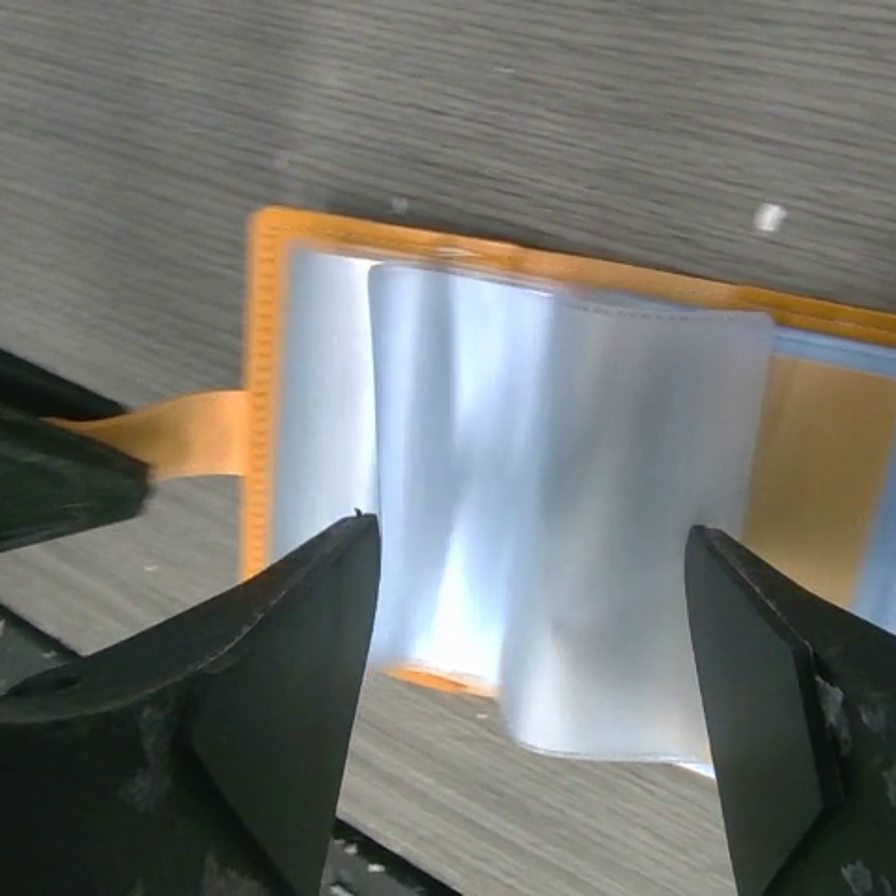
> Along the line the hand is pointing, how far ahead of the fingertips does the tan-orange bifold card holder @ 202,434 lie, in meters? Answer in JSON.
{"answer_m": 0.035}
